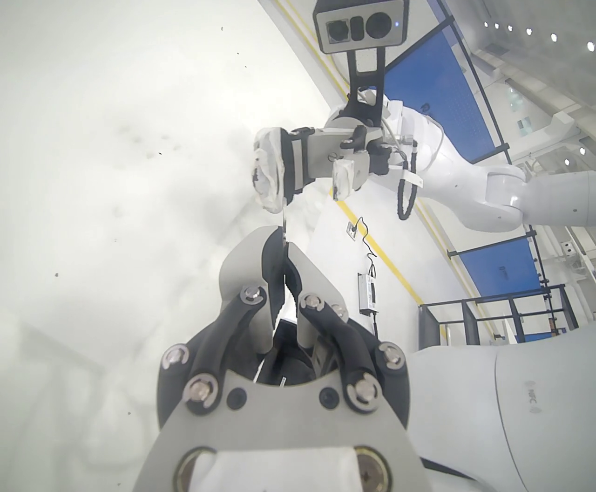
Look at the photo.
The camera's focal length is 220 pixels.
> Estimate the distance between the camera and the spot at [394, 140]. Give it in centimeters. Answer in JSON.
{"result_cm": 24.5}
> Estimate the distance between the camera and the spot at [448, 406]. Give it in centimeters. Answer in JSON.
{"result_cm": 30.5}
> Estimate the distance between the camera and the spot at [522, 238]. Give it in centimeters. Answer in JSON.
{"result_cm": 314.7}
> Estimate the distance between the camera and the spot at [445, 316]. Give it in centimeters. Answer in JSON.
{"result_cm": 257.3}
